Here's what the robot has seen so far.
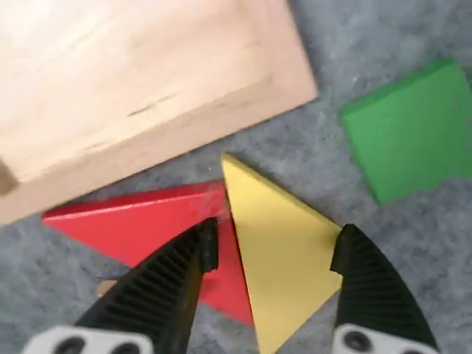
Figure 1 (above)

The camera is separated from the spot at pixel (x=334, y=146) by 11.8 centimetres.
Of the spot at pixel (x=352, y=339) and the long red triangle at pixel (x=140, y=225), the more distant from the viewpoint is the long red triangle at pixel (x=140, y=225).
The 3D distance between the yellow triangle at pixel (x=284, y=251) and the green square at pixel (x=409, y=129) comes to 6.1 centimetres.
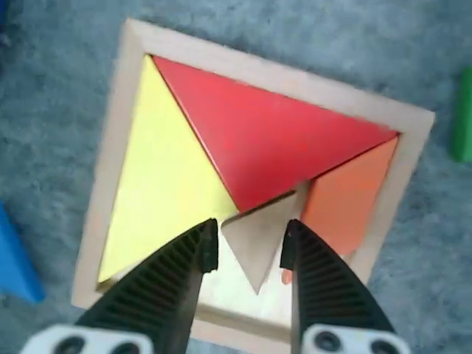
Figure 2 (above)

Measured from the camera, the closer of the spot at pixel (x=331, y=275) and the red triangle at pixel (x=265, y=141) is the spot at pixel (x=331, y=275).
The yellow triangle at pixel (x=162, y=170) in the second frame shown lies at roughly 13.6 centimetres from the camera.
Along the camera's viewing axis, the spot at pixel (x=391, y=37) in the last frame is 13.0 centimetres out.
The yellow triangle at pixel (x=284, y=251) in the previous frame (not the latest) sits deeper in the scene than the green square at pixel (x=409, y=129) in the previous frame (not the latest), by 2.4 centimetres.
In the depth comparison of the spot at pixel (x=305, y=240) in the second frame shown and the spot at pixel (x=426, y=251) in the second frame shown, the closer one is the spot at pixel (x=305, y=240) in the second frame shown.
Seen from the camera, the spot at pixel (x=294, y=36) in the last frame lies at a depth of 13.1 centimetres.
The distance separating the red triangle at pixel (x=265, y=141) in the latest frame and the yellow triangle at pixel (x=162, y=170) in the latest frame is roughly 4.4 centimetres.
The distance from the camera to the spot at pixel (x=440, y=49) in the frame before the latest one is 10.3 centimetres.
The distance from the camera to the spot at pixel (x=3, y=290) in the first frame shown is 14.9 centimetres.
